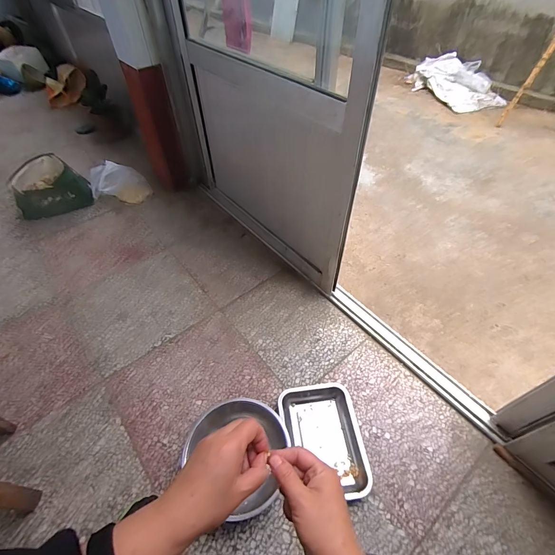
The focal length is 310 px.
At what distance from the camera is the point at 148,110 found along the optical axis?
1.386 meters

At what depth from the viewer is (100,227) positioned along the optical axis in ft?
4.577

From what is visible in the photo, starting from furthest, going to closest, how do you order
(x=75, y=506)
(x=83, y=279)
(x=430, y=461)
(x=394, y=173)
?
1. (x=394, y=173)
2. (x=83, y=279)
3. (x=430, y=461)
4. (x=75, y=506)

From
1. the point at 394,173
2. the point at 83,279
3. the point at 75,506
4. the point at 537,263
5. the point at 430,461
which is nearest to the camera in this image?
the point at 75,506

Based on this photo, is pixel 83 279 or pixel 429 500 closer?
pixel 429 500

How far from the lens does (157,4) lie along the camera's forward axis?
1105 millimetres

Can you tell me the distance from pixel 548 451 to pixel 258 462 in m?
0.736

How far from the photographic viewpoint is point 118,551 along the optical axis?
0.262m

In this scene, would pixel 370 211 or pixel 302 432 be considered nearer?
pixel 302 432

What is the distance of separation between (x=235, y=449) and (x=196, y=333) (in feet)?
2.386

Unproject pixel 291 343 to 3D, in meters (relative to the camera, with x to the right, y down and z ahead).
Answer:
(0.043, 0.211, 0.990)

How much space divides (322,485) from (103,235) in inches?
53.40

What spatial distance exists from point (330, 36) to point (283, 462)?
2.531ft

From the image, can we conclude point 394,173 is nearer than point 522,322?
No

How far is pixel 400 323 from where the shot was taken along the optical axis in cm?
119.4

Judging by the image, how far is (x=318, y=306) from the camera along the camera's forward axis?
1086 mm

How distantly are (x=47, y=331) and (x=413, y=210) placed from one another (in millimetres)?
1712

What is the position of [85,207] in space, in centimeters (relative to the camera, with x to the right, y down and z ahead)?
(-94.3, -34.5, 152.8)

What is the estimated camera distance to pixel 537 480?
2.447 ft

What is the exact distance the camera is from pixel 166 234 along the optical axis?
136.9 cm

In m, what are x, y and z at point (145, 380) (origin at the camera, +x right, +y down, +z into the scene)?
(-0.386, 0.301, 0.909)

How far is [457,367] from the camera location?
3.520 ft

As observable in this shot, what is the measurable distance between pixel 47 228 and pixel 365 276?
1.442 m
